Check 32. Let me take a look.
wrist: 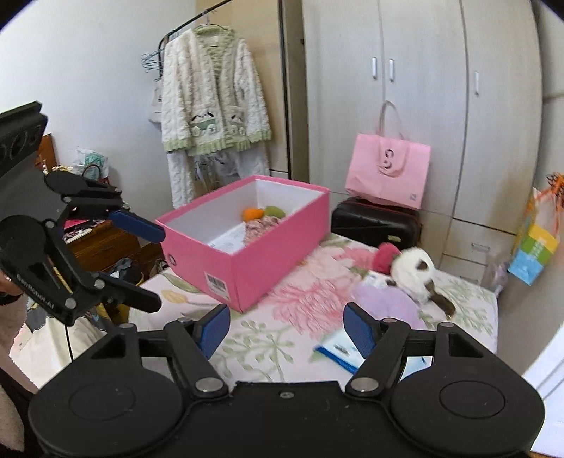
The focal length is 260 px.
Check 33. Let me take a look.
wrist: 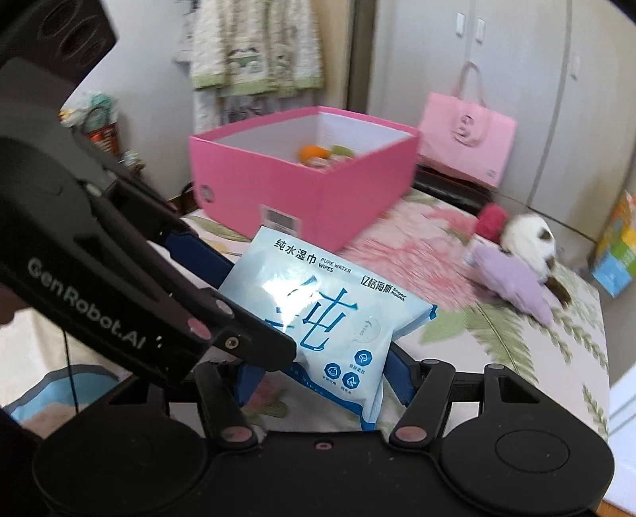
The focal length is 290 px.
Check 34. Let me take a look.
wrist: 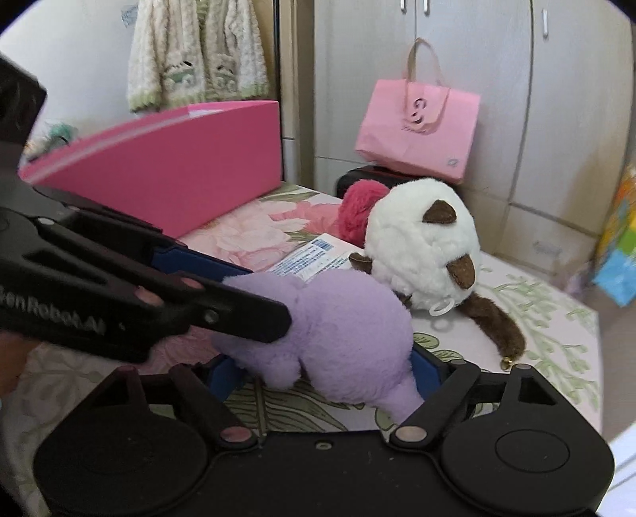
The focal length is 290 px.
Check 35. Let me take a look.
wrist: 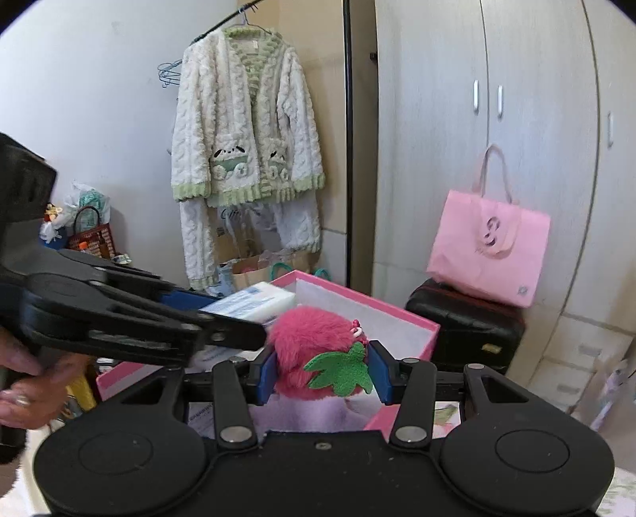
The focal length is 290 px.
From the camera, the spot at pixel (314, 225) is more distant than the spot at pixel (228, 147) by 416 mm.
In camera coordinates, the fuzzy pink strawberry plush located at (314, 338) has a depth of 128 mm.
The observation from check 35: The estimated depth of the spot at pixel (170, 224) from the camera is 1376 mm.
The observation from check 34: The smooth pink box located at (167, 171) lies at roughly 220 mm from the camera.
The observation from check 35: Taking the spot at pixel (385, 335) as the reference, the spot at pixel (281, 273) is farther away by 822 mm.
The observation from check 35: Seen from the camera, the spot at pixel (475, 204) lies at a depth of 725 mm.
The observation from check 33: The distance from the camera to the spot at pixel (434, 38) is 711 mm.
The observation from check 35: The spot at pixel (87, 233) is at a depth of 968 mm.
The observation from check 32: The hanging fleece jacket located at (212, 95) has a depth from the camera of 1006 mm.
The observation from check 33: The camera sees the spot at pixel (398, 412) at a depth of 197 mm.
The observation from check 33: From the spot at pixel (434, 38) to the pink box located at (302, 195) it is 984 mm.
